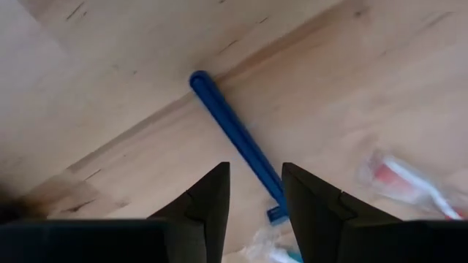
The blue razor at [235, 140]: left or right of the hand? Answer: Left
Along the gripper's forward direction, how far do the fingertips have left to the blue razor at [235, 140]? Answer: 2.7 cm
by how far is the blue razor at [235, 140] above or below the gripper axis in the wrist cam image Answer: Up 0.6 cm
